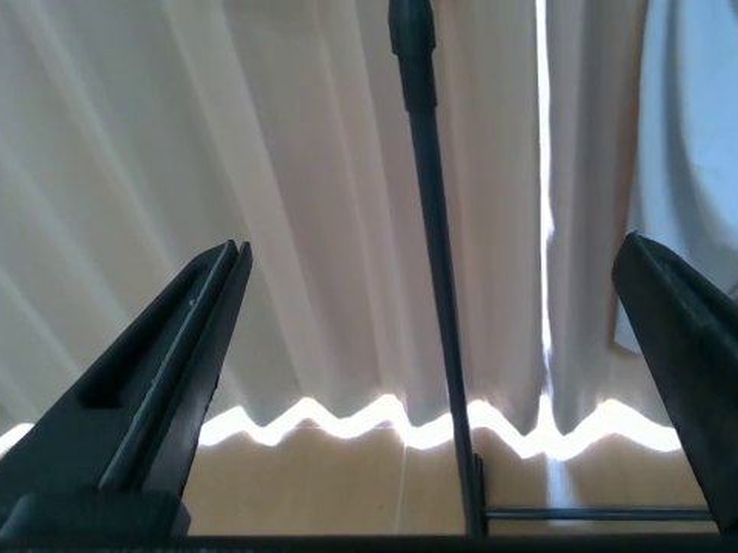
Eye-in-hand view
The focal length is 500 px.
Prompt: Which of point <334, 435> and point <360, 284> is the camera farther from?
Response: Of point <334, 435> and point <360, 284>, the one with the larger depth is point <334, 435>.

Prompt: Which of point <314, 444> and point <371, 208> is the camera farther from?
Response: Of point <314, 444> and point <371, 208>, the one with the larger depth is point <314, 444>.

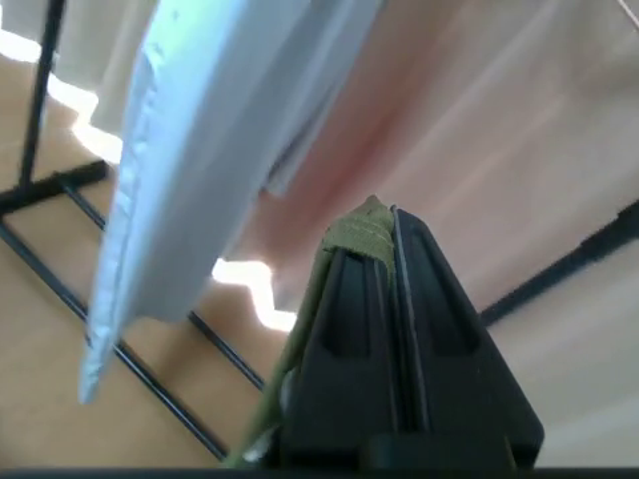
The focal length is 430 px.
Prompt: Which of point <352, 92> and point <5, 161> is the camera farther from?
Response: Of point <352, 92> and point <5, 161>, the one with the larger depth is point <5, 161>.

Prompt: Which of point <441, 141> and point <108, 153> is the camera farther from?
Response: Of point <441, 141> and point <108, 153>, the one with the larger depth is point <108, 153>.

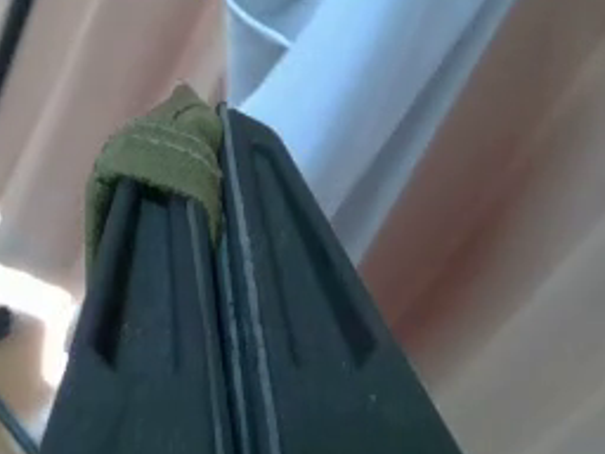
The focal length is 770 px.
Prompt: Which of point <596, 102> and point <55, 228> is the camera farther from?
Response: Of point <596, 102> and point <55, 228>, the one with the larger depth is point <55, 228>.

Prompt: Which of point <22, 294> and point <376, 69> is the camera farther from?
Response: Of point <22, 294> and point <376, 69>, the one with the larger depth is point <22, 294>.

